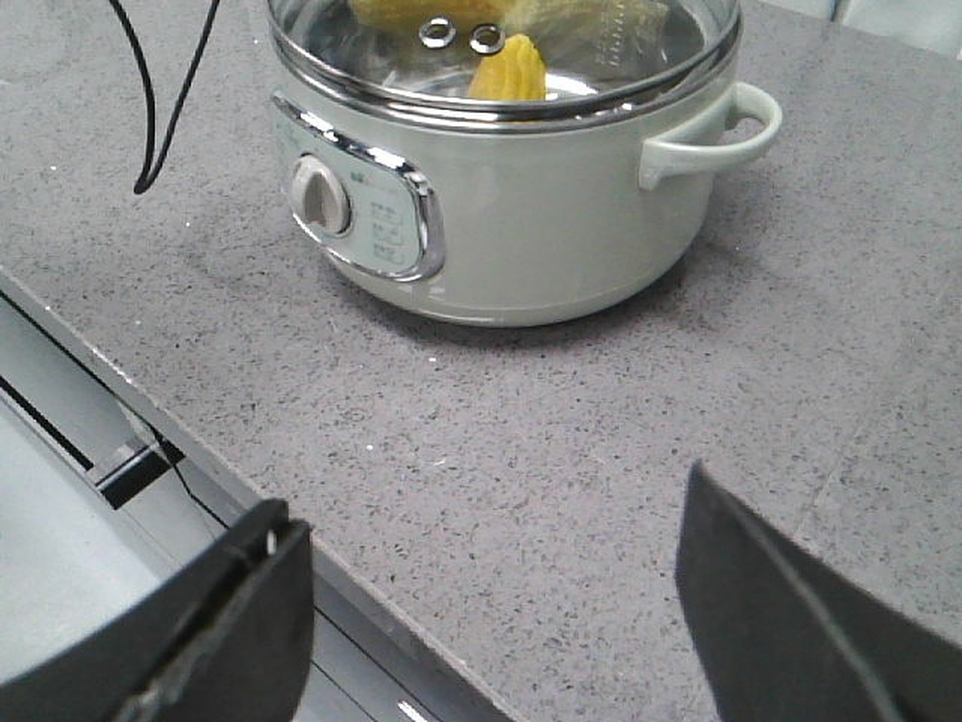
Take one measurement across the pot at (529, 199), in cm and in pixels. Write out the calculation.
Physical size ~ 22.2 cm
Endpoints: (280, 163), (744, 163)
Size in the image = 744 - 280 = 464 px
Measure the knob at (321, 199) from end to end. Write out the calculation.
Physical size ~ 3.7 cm
Endpoints: (293, 171), (348, 226)
Size in the image = sqrt((348 - 293)**2 + (226 - 171)**2) = 78 px
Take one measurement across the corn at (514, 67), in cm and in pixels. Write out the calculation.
Physical size ~ 4.0 cm
Endpoints: (478, 67), (544, 67)
Size in the image = 544 - 478 = 66 px
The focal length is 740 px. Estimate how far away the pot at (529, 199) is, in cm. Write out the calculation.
Distance = focal length * physical size / size in the image = 740 * 22.2 / 464 = 35.4 cm
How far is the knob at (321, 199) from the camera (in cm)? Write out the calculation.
Distance = focal length * physical size / size in the image = 740 * 3.7 / 78 = 35.1 cm
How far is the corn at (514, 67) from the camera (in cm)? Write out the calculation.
Distance = focal length * physical size / size in the image = 740 * 4.0 / 66 = 44.8 cm
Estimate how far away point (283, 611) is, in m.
0.102
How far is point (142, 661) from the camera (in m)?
0.072
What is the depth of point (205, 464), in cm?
37.9
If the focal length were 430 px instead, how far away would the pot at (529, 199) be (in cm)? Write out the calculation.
Distance = focal length * physical size / size in the image = 430 * 22.2 / 464 = 20.6 cm
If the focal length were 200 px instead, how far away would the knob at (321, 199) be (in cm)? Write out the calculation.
Distance = focal length * physical size / size in the image = 200 * 3.7 / 78 = 9.5 cm
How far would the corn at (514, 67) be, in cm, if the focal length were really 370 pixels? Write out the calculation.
Distance = focal length * physical size / size in the image = 370 * 4.0 / 66 = 22.4 cm
